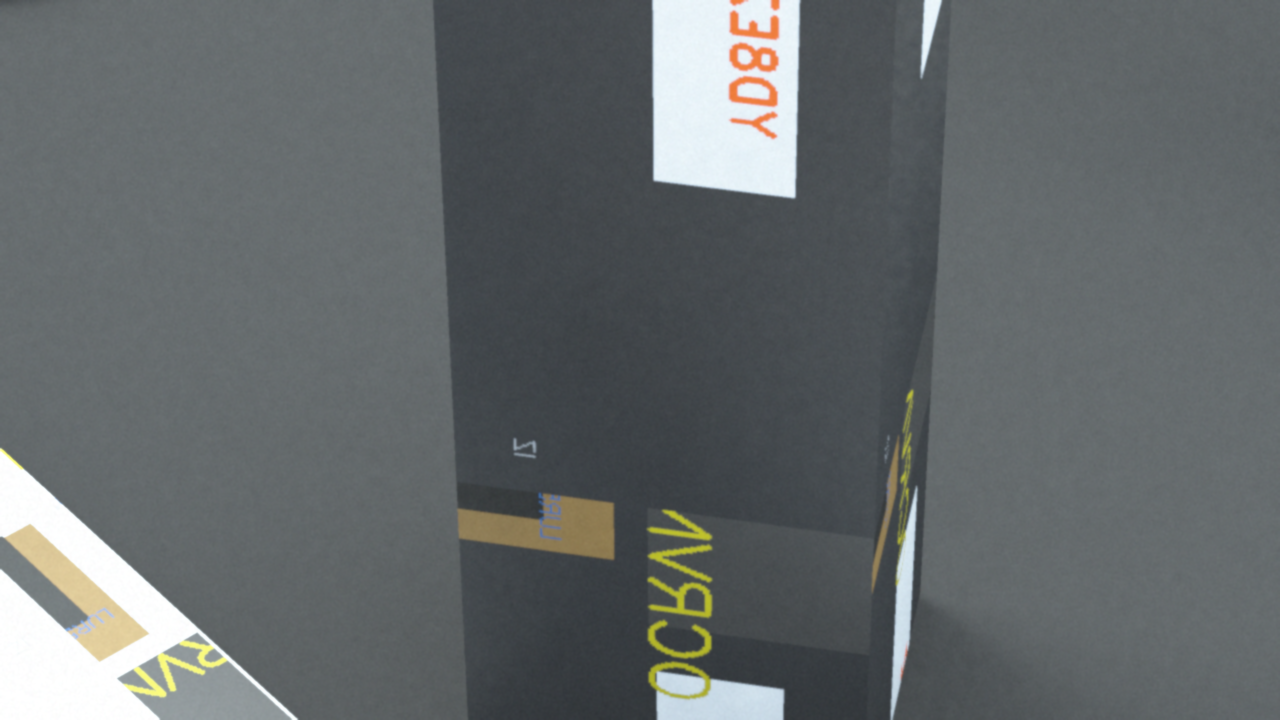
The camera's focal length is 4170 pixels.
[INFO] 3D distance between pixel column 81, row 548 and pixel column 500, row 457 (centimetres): 11.5
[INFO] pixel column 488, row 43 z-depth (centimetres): 58.9
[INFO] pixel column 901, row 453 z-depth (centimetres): 66.3
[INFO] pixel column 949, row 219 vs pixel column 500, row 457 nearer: pixel column 500, row 457
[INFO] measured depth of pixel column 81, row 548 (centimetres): 72.6
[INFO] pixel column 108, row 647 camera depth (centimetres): 70.8
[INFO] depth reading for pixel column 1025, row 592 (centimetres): 73.3
